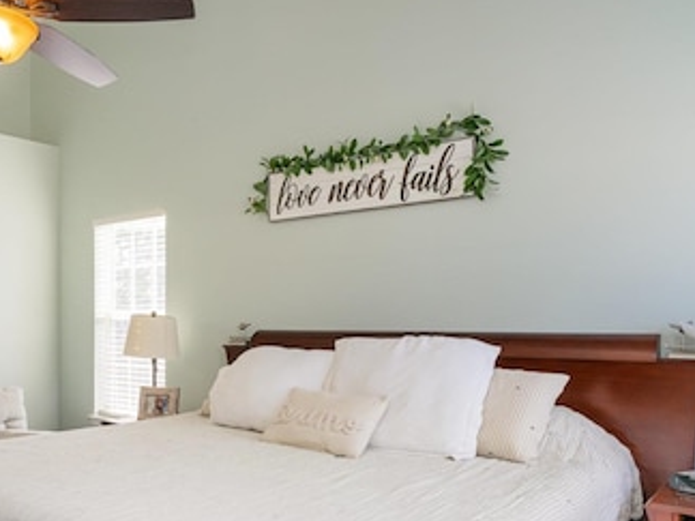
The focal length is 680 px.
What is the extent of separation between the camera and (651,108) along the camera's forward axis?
3092mm

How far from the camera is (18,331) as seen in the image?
15.7 ft

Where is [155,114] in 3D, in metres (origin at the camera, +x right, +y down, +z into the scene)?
(-1.30, -0.98, 4.57)

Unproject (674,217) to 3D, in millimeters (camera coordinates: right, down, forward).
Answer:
(1278, -153, 3011)

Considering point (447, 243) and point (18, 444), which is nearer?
point (18, 444)

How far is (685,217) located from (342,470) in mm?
1749

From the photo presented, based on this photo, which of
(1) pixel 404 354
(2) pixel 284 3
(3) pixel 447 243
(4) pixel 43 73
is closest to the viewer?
(1) pixel 404 354

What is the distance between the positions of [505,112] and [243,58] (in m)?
1.68

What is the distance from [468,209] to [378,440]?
4.23ft

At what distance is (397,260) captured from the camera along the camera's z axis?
141 inches

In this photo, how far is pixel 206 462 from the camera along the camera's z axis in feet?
7.51

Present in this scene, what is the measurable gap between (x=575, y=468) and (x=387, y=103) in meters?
2.05

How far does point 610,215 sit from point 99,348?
348 cm

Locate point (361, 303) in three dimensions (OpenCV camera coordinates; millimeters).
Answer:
(60, 236, 3670)

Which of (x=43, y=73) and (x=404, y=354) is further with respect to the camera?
(x=43, y=73)

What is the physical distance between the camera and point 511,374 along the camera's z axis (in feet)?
9.35

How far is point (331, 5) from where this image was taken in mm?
3909

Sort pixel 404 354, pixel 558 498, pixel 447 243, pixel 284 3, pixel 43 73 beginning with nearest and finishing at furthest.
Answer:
1. pixel 558 498
2. pixel 404 354
3. pixel 447 243
4. pixel 284 3
5. pixel 43 73

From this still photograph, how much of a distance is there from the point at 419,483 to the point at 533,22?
222 cm

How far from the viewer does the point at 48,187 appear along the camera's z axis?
5076mm

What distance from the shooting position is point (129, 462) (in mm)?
2217

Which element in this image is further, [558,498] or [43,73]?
[43,73]

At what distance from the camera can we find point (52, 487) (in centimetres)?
181
